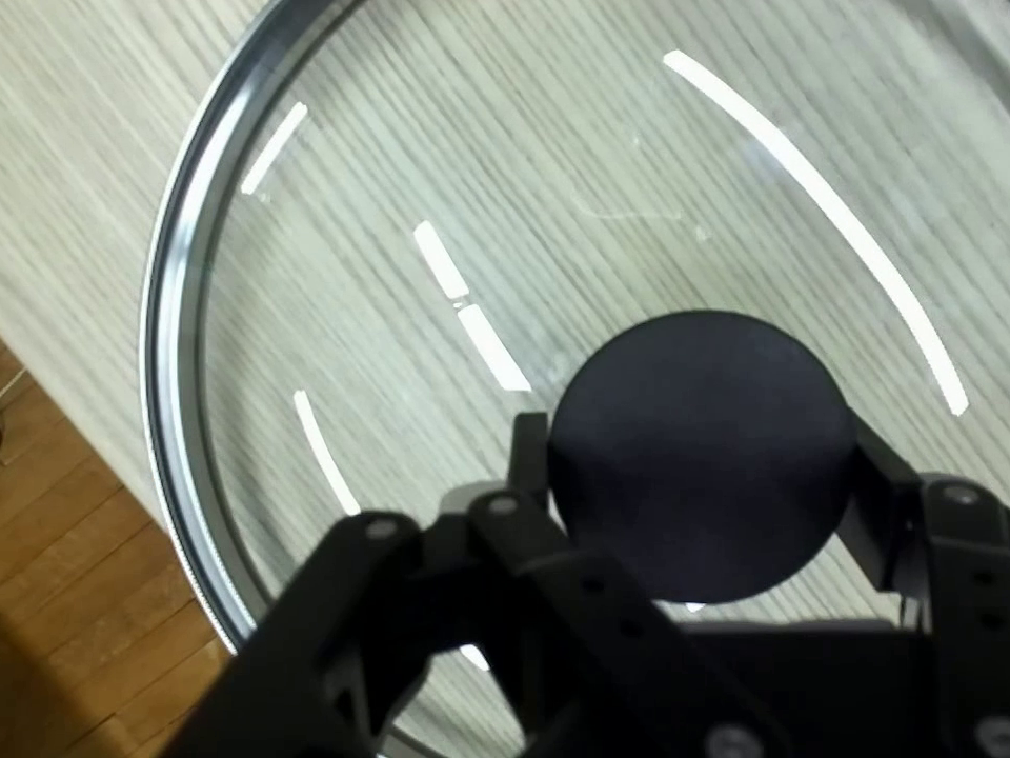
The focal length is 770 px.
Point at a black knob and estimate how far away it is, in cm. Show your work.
Position in the image: (694, 421)
Edges: (585, 364), (824, 544)
Size in pixels = √((824 - 585)² + (544 - 364)²) = 299 px
True size ≈ 5.7 cm
Distance from the camera = focal length · true size / size in pixels = 770 · 5.7 / 299 = 14.7 cm
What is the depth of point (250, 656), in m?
0.090
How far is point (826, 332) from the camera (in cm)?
21.9
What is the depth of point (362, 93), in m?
0.217
